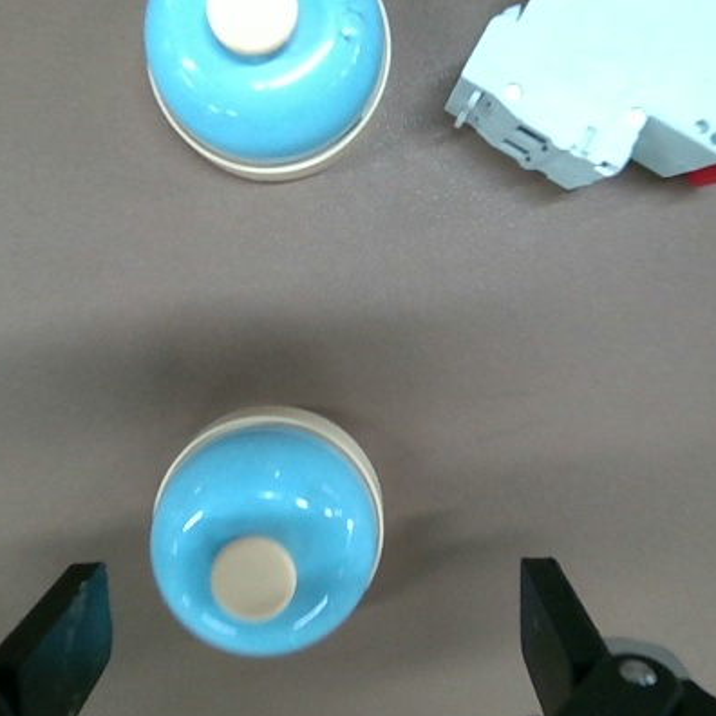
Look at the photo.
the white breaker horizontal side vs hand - right
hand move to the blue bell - 0.4 in to the left, then 0.4 in up, then 0.1 in forward
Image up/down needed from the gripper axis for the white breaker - up
